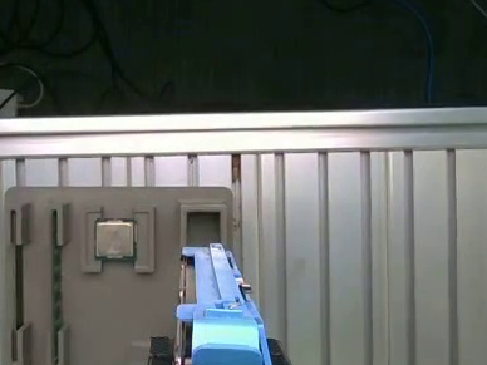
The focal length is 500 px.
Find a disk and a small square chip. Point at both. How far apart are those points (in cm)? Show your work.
Disk: at (216, 285), depth: about 17.6 cm
Small square chip: at (113, 237), depth: about 43.4 cm
Offset in the image plane: about 8.0 cm
Depth offset = 43.4 - 17.6 = 25.8 cm
Total distance = sqrt(offset in the image plane^2 + depth offset^2) = sqrt(8.0^2 + 25.8^2) = 27.0 cm
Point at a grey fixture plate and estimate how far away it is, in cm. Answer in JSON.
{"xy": [43, 271], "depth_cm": 44.2}
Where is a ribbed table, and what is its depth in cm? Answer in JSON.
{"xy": [418, 259], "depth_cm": 45.3}
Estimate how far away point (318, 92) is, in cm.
127.5
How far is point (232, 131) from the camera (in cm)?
45.5
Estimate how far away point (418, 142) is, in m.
0.45
